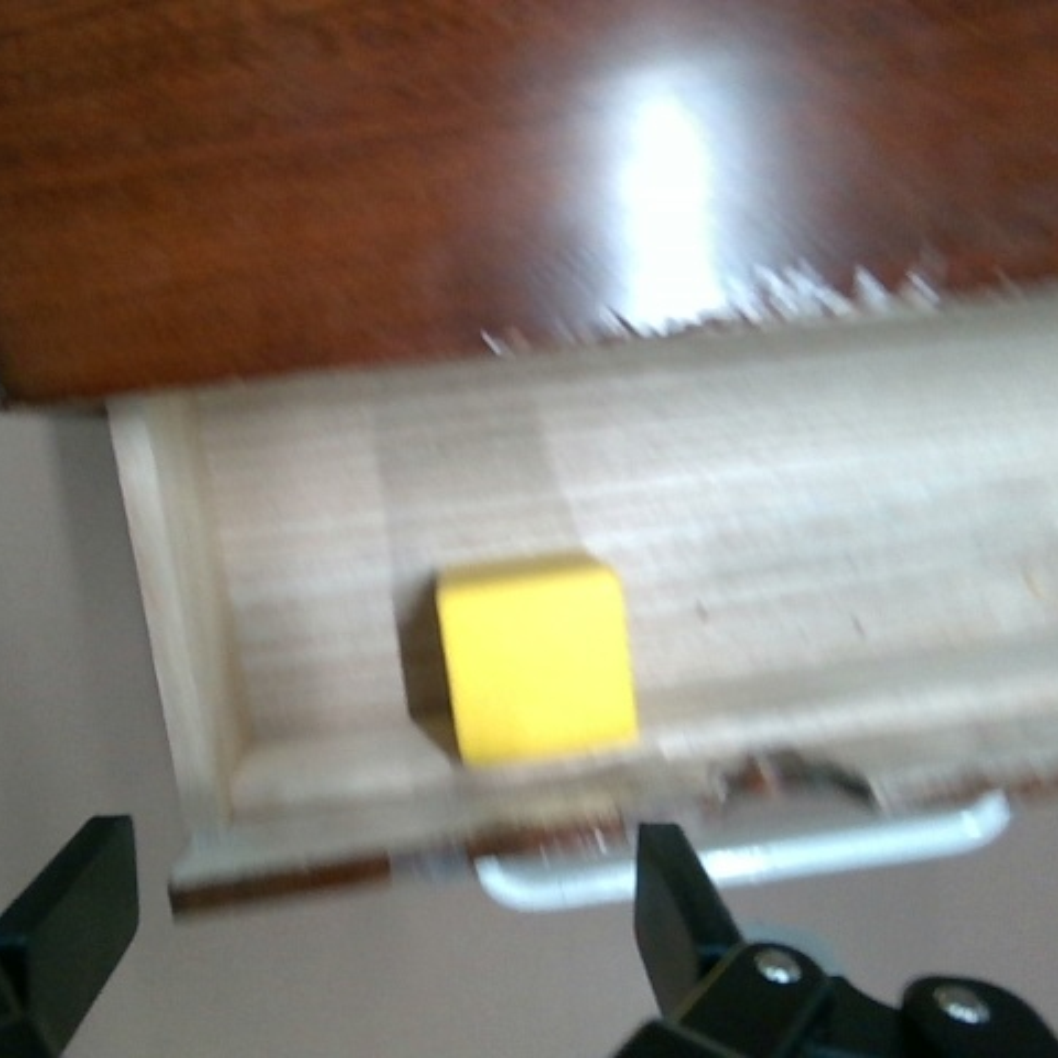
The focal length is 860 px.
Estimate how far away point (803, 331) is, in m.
0.274
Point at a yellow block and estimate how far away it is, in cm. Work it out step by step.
Location: (530, 627)
Edges: (449, 668), (626, 648)
Span in the image = √((626 - 449)² + (668 - 648)²) = 178 px
True span ≈ 5.0 cm
Depth = focal length × true span / span in the image = 860 × 5.0 / 178 = 24.2 cm
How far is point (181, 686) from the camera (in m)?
0.233
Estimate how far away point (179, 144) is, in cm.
17.8
